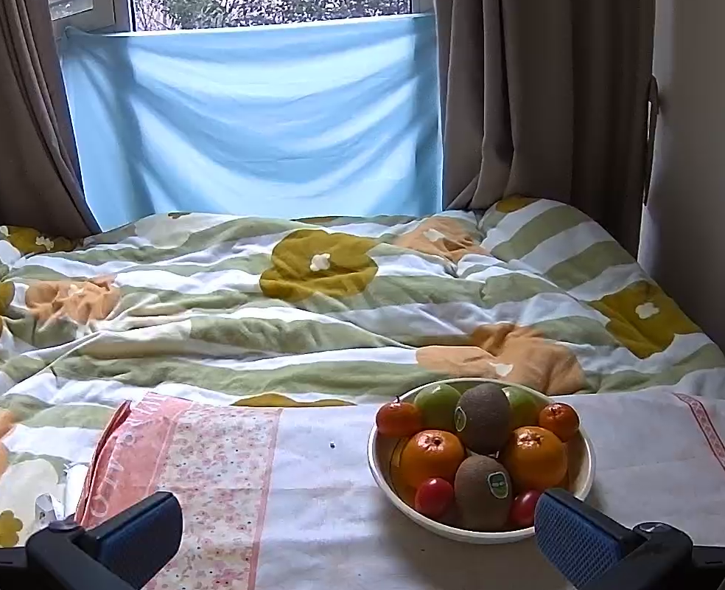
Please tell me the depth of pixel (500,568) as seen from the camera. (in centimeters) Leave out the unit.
37.9

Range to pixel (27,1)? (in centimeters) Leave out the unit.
123.6

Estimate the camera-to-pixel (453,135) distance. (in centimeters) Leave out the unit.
145.6

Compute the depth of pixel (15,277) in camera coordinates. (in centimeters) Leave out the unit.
118.6

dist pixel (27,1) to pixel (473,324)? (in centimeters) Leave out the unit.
153.4

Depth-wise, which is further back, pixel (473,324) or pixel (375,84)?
pixel (375,84)

